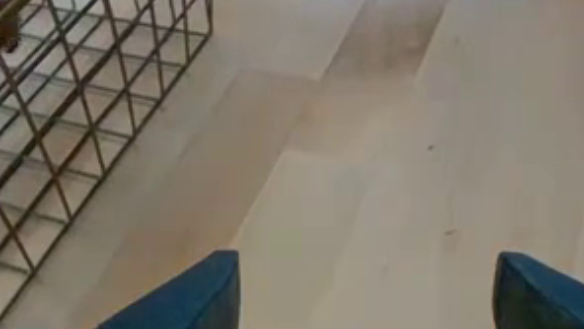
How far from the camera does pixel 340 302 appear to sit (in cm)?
25.6

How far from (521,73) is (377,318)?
0.516 ft

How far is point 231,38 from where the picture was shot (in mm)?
377

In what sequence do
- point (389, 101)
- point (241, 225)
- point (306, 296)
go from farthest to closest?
1. point (389, 101)
2. point (241, 225)
3. point (306, 296)

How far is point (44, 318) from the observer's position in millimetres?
270

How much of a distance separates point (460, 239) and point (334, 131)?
86mm

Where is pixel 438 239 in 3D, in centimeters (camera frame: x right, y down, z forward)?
(6.3, 3.2, 26.9)

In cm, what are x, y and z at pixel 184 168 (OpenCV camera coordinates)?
(-5.2, 0.2, 31.5)

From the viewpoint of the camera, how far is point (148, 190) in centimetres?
30.9

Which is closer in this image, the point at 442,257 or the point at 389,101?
the point at 442,257

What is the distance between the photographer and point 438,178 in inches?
11.42

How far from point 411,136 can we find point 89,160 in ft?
0.531

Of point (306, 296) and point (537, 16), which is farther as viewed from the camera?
point (537, 16)

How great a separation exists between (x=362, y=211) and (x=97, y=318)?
121 mm

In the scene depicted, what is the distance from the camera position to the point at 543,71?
1.069ft

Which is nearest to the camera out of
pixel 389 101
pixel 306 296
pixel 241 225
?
pixel 306 296

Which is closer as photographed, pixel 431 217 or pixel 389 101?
pixel 431 217

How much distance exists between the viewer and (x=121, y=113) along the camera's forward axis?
0.348 m

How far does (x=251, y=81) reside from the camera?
0.350m

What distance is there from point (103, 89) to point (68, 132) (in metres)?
0.035

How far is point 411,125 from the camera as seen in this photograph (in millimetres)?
314

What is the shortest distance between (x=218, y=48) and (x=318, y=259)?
158 millimetres

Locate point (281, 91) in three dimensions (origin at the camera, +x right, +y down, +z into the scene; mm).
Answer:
(-5, -39, 342)
